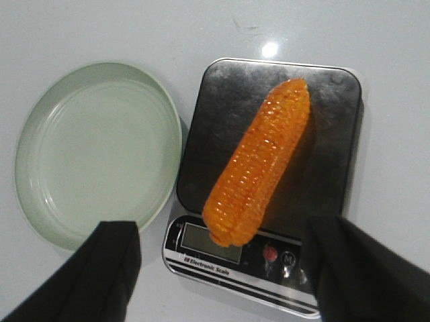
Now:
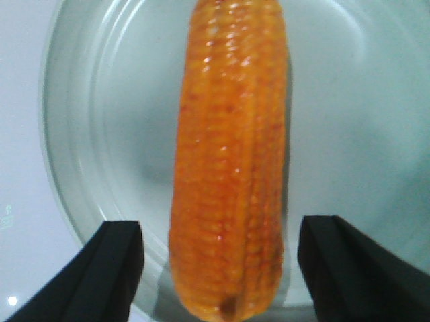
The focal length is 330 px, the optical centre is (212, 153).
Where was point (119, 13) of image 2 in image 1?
[56, 114]
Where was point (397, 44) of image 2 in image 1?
[153, 127]
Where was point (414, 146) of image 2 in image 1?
[158, 163]
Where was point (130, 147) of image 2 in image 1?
[53, 170]
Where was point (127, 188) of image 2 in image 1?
[49, 189]
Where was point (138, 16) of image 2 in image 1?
[64, 115]
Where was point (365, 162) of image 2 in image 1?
[143, 171]
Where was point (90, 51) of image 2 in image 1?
[42, 129]
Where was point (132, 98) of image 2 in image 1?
[57, 148]
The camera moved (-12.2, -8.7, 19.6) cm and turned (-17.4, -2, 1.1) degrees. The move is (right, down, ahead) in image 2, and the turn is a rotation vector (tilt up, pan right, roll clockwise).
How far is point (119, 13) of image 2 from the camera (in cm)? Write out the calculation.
In image 1: (56, 114)
Lens distortion: small
Without the rotation = (56, 114) rotated by (17.4, 2, -1.1) degrees = (56, 10)
Shift in x = 56 - 119 = -63 px
Pixels from centre = 56 - 212 = -156 px
Depth = (focal length * move right - pixels from centre * move ahead) / shift = (330 * (-12.2) - (-156) * 19.6) / (-63) = (-4026 - (-3057.6)) / (-63) = -968.4 / (-63) = 15.4 cm
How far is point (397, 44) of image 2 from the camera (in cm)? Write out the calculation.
In image 1: (153, 127)
Lens distortion: small
Without the rotation = (153, 127) rotated by (17.4, 2, -1.1) degrees = (159, 22)
Shift in x = 159 - 397 = -238 px
Pixels from centre = 159 - 212 = -53 px
Depth = (focal length * move right - pixels from centre * move ahead) / shift = (330 * (-12.2) - (-53) * 19.6) / (-238) = (-4026 - (-1038.8)) / (-238) = -2987.2 / (-238) = 12.6 cm
